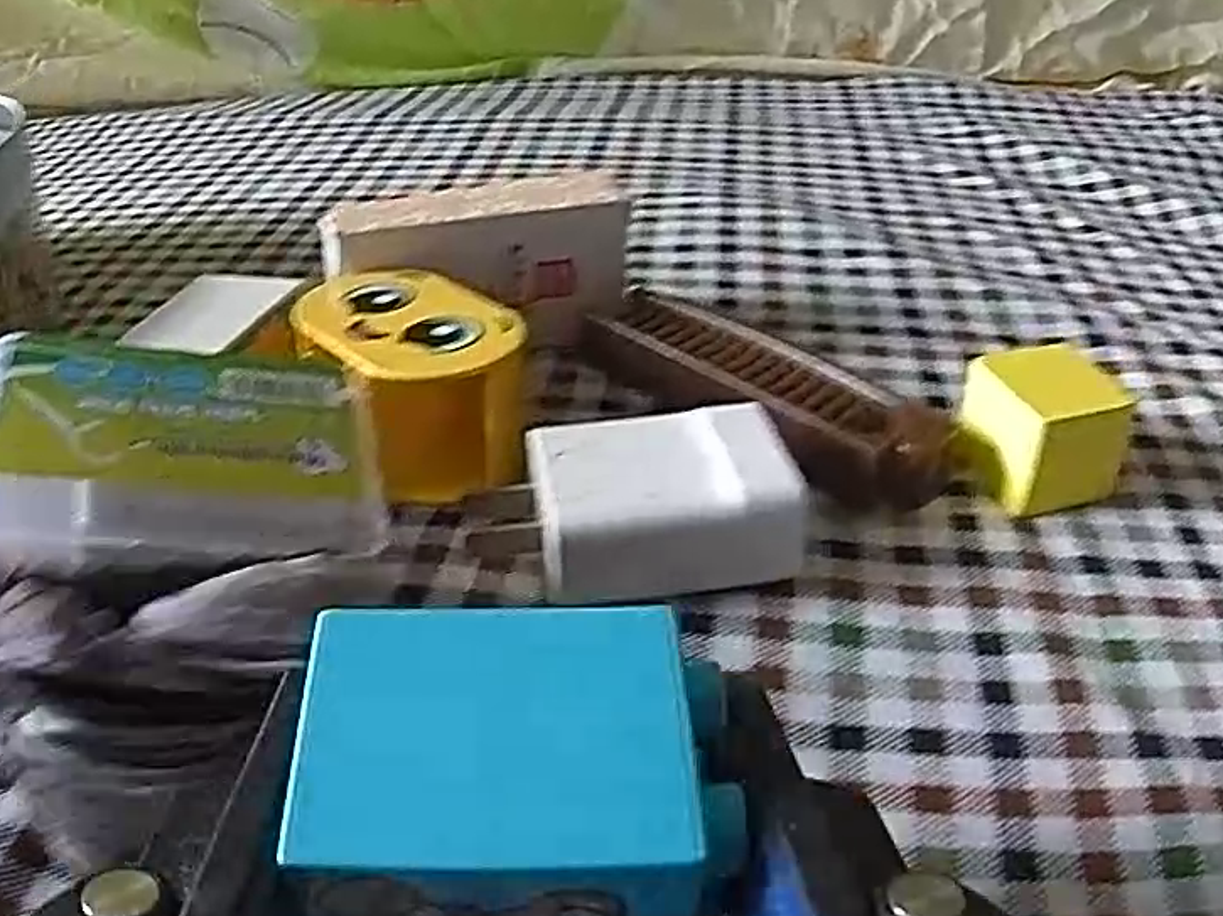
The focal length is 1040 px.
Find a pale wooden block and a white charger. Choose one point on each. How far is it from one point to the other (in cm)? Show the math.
Pale wooden block: at (478, 247), depth: about 25.8 cm
White charger: at (663, 500), depth: about 18.3 cm
Difference across the image: about 6.8 cm
Depth difference = 25.8 - 18.3 = 7.5 cm
Total distance = sqrt(difference across the image^2 + depth difference^2) = sqrt(6.8^2 + 7.5^2) = 10.1 cm
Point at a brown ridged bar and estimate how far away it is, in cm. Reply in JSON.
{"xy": [756, 390], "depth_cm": 22.4}
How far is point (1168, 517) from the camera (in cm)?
19.6
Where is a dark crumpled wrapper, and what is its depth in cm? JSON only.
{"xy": [115, 668], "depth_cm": 13.4}
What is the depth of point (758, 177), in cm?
38.7
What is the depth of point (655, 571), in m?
0.185
